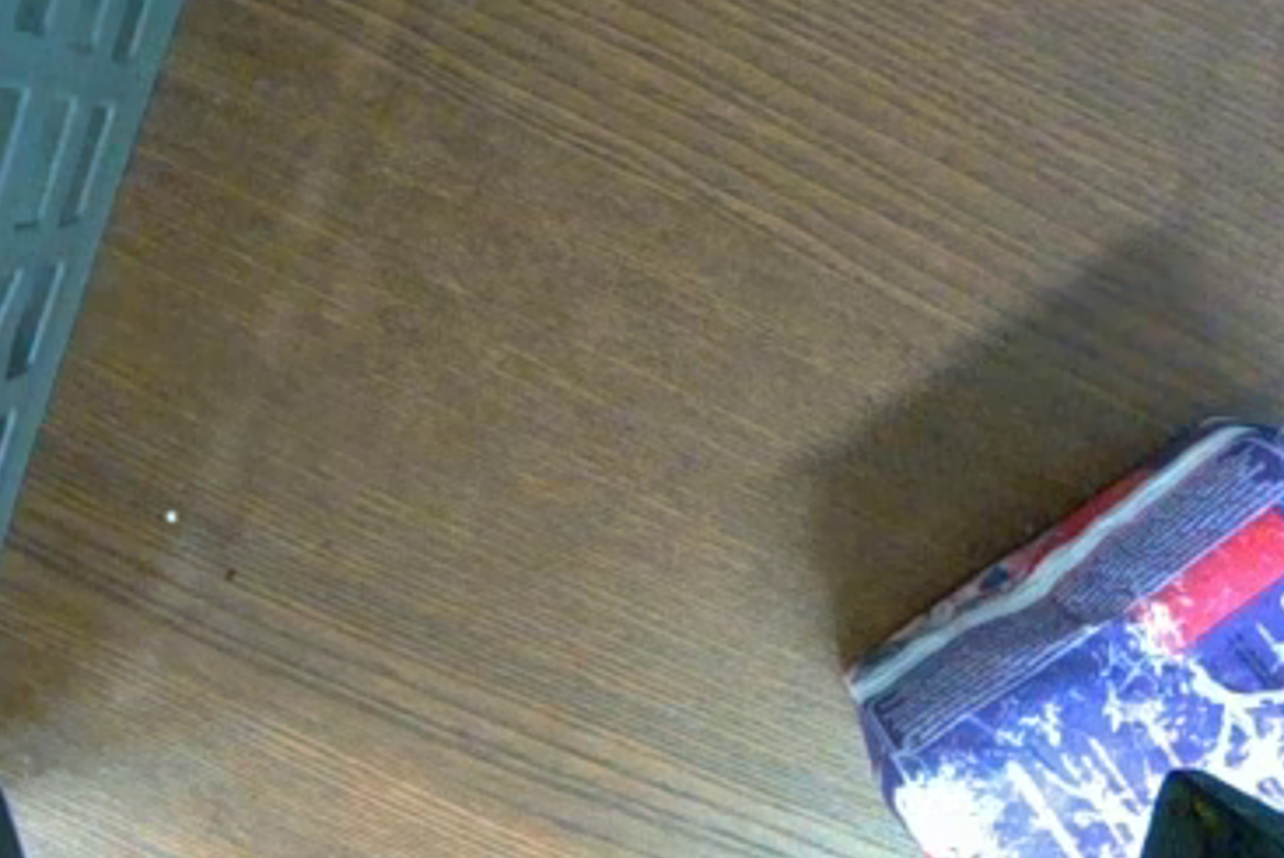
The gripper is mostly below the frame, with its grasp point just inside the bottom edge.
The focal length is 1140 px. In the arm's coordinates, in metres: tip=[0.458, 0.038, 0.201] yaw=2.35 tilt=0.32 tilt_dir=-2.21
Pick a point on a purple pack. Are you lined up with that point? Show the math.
Purple pack: pixel (1212, 632)
Where the gripper would land: (633, 460)
Offset right in the image ≈ 0.126 m
Offset up in the image ≈ -0.026 m
Image right, in the arm's axes = (cos(yaw), sin(yaw)) = (cos(2.35), sin(2.35)) = (-0.703, 0.711)
Image up, in the arm's axes = (-sin(yaw), cos(yaw)) = (-0.711, -0.703)
Move = offset right × image right + offset up × image up = 0.126 × (-0.703, 0.711) + (-0.026) × (-0.711, -0.703) = (-0.070, 0.108) m
New position = tip + move = (0.458, 0.038) + (-0.070, 0.108) = (0.388, 0.146) m
Length of the move = √((-0.070)² + 0.108²) = 0.129 m
Lined up (within 0.02 m)? 0.129 ≥ 0.02, so no
